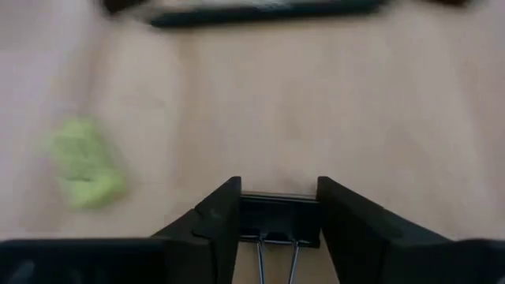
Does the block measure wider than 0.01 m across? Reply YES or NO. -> YES
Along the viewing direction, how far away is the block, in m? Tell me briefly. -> Measured from the camera, the block is 0.120 m away.
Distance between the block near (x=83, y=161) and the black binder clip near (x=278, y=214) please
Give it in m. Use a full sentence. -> The direct distance between the block and the black binder clip works out to 0.095 m.
